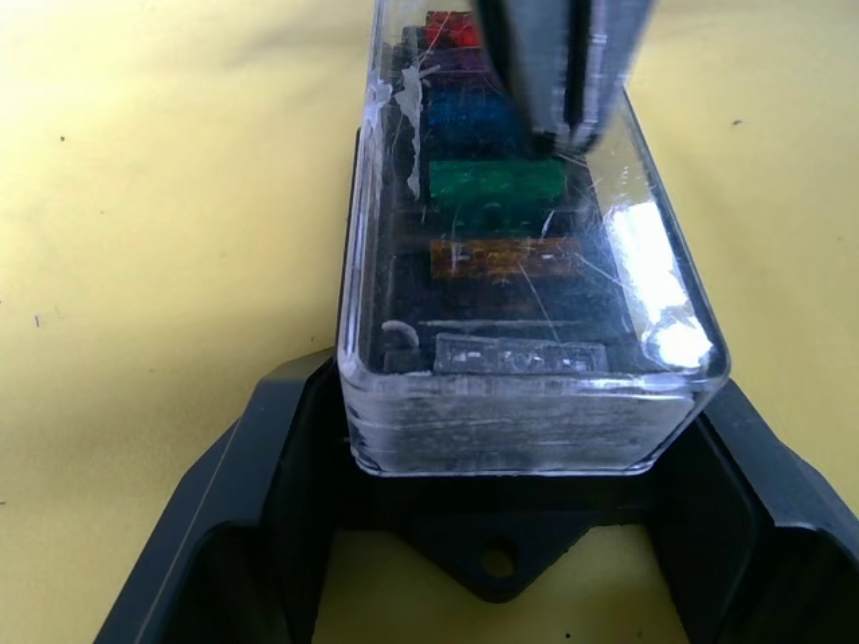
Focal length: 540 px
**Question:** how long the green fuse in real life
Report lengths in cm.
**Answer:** 1.8

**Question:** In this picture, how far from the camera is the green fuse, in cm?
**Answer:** 7.5

